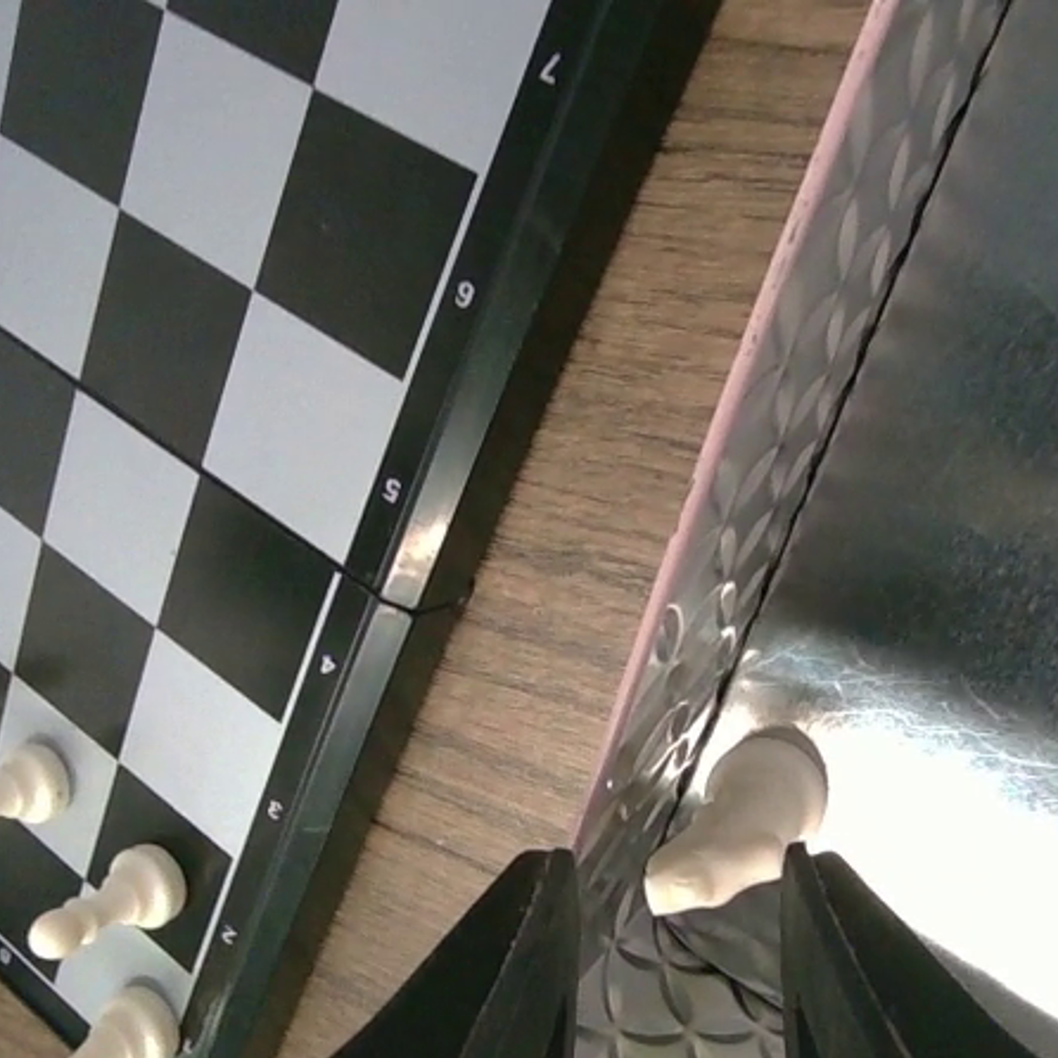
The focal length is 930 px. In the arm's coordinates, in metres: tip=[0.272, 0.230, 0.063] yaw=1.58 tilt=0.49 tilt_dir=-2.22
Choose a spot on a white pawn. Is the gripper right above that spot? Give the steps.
White pawn: pixel (141, 890)
Going straight down, the gripper lands at: (746, 821)
Error right in the image ≈ -0.118 m
Error up in the image ≈ -0.036 m
Image right, in the arm's axes = (cos(yaw), sin(yaw)) = (cos(1.58), sin(1.58)) = (-0.009, 1.000)
Image up, in the arm's axes = (-sin(yaw), cos(yaw)) = (-1.000, -0.009)
Move = error right · image right + error up · image up = -0.118 · (-0.009, 1.000) + (-0.036) · (-1.000, -0.009) = (0.037, -0.118) m
New position = tip + move = (0.272, 0.230) + (0.037, -0.118) = (0.309, 0.112) m
Length of the move = √(0.037² + (-0.118)²) = 0.124 m
Lined up (within 0.02 m)? 0.124 ≥ 0.02, so no
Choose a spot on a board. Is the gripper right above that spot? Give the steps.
Board: pixel (257, 262)
Going straight down, the gripper lands at: (746, 821)
Error right in the image ≈ -0.082 m
Error up in the image ≈ 0.075 m
Image right, in the arm's axes = (cos(yaw), sin(yaw)) = (cos(1.58), sin(1.58)) = (-0.009, 1.000)
Image up, in the arm's axes = (-sin(yaw), cos(yaw)) = (-1.000, -0.009)
Move = error right · image right + error up · image up = -0.082 · (-0.009, 1.000) + 0.075 · (-1.000, -0.009) = (-0.074, -0.083) m
New position = tip + move = (0.272, 0.230) + (-0.074, -0.083) = (0.198, 0.147) m
Length of the move = √((-0.074)² + (-0.083)²) = 0.111 m
Lined up (within 0.02 m)? 0.111 ≥ 0.02, so no
